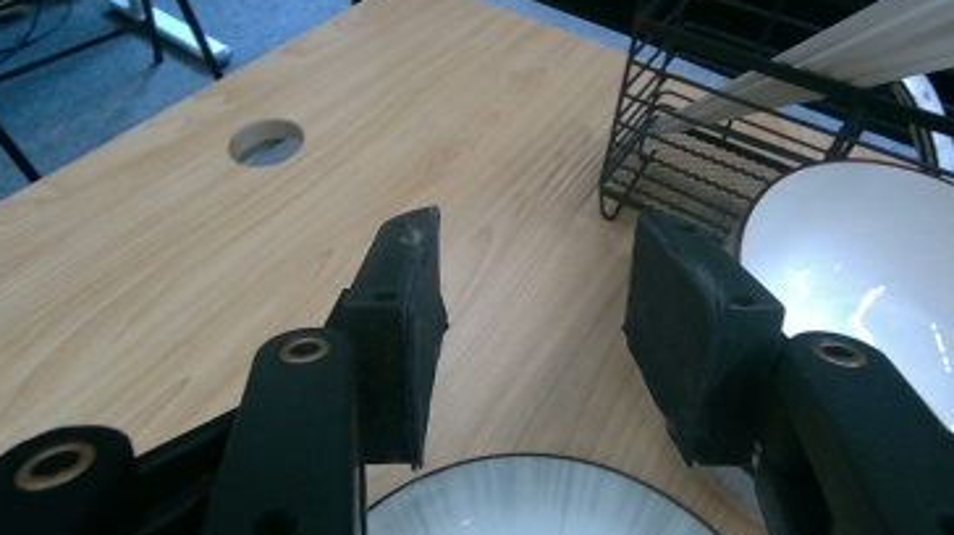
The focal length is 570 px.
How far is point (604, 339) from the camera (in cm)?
28.9
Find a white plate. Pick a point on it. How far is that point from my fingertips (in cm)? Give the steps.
Where the fingertips would meet: pixel (533, 277), depth ≈ 11.4 cm
White plate: pixel (515, 504), depth ≈ 21.3 cm
Ahead = object depth − fingertip depth = 21.3 − 11.4 = 9.9 cm
Right of the fingertips ≈ 0.2 cm
Down from the fingertips ≈ 9.2 cm
Straight-line distance = √(ahead² + right² + down²) = √(9.9² + 0.2² + 9.2²) = 13.5 cm
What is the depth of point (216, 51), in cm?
146.1
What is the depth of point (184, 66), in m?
1.498
